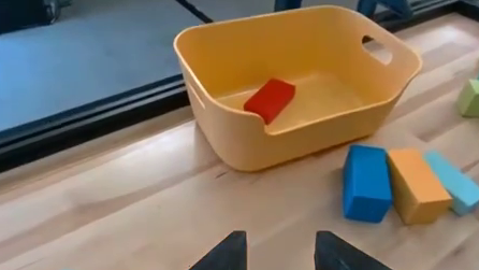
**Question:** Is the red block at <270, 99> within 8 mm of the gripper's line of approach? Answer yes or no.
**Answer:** no

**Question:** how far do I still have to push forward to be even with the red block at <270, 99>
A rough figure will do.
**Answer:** roughly 28 cm

